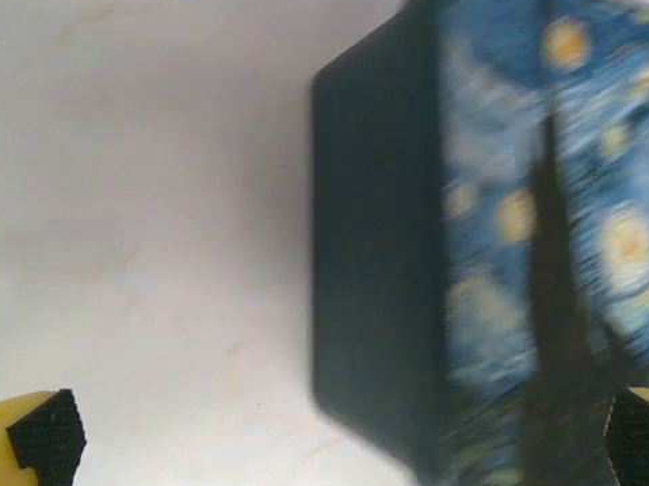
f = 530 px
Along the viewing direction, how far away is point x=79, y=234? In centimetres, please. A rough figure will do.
15 cm

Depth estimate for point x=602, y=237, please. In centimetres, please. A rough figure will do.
14 cm

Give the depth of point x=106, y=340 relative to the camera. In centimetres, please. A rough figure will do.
15 cm

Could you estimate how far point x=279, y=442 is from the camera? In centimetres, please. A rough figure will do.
18 cm

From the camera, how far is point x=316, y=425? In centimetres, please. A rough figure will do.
18 cm

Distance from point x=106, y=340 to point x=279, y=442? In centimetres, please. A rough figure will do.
6 cm

